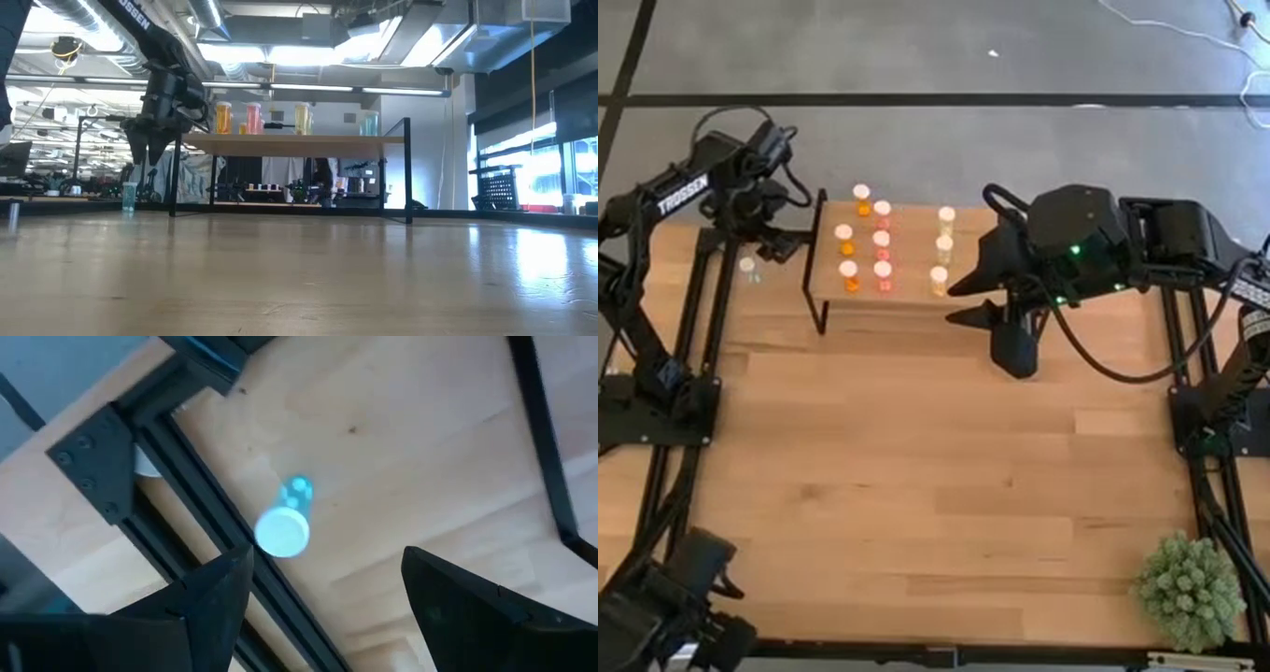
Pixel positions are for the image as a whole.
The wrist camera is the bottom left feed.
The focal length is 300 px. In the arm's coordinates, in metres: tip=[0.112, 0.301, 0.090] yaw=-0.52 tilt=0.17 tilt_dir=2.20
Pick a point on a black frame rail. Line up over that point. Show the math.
Black frame rail: pixel (187, 467)
Going straight down, the gripper lands at: (339, 495)
Gap right in the picture ≈ -0.095 m
Gap up in the picture ≈ 0.022 m
Picture right, in the arm's axes = (cos(yaw), sin(yaw)) = (cos(-0.52), sin(-0.52)) = (0.868, -0.497)
Picture up, in the arm's axes = (-sin(yaw), cos(yaw)) = (0.497, 0.868)
Move = gap right × picture right + gap up × picture up = -0.095 × (0.868, -0.497) + 0.022 × (0.497, 0.868) = (-0.072, 0.066) m
Target = tip + move = (0.112, 0.301) + (-0.072, 0.066) = (0.040, 0.367) m
Distance to move = √((-0.072)² + 0.066²) = 0.098 m
Lined up before moving (within 0.02 m)? 0.098 ≥ 0.02, so no
